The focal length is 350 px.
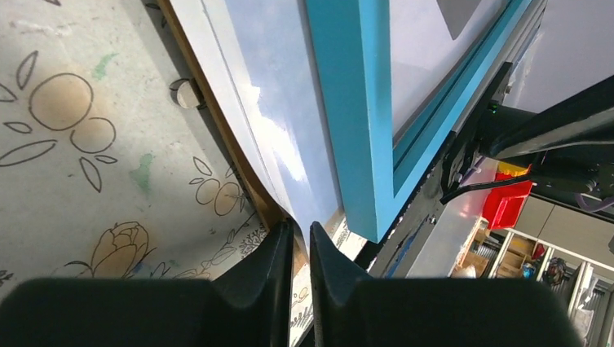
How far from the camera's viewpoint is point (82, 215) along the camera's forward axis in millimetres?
85

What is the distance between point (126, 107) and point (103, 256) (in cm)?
4.1

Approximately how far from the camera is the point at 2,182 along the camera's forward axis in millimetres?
70

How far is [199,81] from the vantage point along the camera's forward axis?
0.097 m

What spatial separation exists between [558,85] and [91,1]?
77.7 centimetres

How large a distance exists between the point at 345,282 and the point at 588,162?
359 millimetres

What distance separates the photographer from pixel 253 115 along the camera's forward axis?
0.372ft

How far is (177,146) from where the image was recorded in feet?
0.329

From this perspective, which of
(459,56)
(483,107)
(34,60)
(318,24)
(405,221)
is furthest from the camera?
(483,107)

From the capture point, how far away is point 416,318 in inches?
1.26

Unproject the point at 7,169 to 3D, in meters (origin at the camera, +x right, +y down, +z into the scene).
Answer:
(-0.061, -0.001, 0.070)

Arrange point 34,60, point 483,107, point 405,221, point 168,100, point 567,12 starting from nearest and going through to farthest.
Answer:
point 34,60
point 168,100
point 405,221
point 483,107
point 567,12

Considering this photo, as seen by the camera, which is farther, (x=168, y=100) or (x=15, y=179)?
(x=168, y=100)

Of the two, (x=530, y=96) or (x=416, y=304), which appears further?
(x=530, y=96)

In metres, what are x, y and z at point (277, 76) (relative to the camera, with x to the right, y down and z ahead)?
(-0.010, -0.032, 0.116)

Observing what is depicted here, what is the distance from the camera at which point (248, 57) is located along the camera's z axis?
10.4 centimetres

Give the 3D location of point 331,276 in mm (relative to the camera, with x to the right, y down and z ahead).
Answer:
(6, 25, 85)

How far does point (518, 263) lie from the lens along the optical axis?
3857 mm

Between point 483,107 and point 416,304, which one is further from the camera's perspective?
point 483,107

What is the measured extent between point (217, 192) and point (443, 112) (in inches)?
7.20

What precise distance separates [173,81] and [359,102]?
67mm

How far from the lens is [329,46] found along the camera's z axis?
0.398 ft
